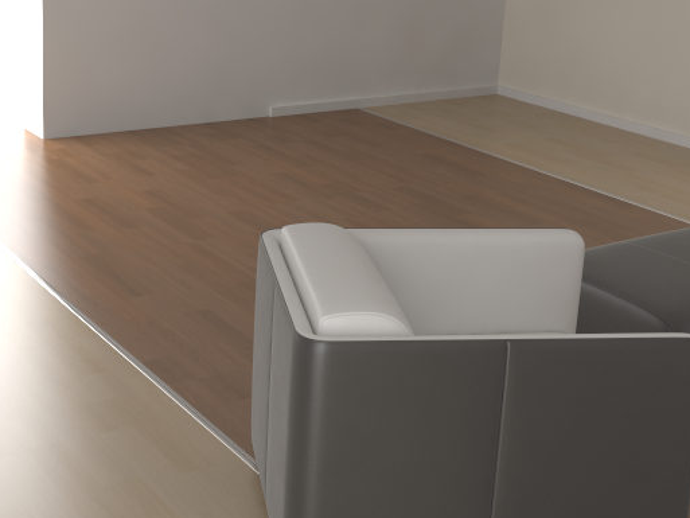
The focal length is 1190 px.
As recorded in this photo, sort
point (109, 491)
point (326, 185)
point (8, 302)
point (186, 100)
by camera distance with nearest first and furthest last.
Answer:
point (109, 491) < point (8, 302) < point (326, 185) < point (186, 100)

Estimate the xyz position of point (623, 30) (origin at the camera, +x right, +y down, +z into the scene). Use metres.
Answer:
(1.72, -1.42, 7.47)

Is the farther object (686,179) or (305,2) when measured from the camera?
(305,2)

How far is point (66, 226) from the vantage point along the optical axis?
5.15 metres

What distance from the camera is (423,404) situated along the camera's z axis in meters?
2.59

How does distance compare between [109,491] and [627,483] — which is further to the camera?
[109,491]

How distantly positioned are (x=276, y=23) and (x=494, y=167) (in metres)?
1.69

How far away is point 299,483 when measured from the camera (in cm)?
262

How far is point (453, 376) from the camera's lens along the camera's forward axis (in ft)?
8.48

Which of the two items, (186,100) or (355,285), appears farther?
(186,100)

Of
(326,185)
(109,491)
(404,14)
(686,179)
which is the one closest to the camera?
(109,491)

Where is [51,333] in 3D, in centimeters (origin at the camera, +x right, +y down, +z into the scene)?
(-101, 26, 408)

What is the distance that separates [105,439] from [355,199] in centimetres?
262

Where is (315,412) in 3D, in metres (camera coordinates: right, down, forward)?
(-0.06, 0.32, 2.56)

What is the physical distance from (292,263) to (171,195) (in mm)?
2856

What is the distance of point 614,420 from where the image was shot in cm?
269

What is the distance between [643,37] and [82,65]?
3.39m

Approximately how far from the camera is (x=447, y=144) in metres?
6.95

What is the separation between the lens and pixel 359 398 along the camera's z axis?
8.40ft

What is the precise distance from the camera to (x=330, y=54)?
7.53 m

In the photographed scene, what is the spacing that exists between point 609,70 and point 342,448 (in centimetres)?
552

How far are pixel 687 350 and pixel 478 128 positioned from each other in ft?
15.8

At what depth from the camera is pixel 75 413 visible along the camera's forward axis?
11.6ft
